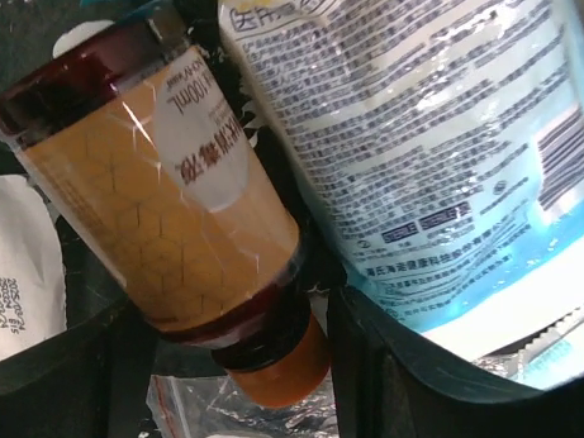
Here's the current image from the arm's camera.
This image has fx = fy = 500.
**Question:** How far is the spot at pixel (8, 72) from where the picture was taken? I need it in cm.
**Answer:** 12.5 centimetres

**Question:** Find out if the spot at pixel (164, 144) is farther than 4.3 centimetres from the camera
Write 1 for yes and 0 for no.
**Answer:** 1

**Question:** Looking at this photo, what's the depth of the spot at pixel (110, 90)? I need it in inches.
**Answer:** 3.4 inches

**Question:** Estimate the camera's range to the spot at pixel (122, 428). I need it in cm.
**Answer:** 10.4 centimetres

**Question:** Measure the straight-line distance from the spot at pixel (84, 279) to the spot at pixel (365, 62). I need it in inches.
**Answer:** 4.1 inches

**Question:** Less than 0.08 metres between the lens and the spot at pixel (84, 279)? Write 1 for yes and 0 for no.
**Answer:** 0

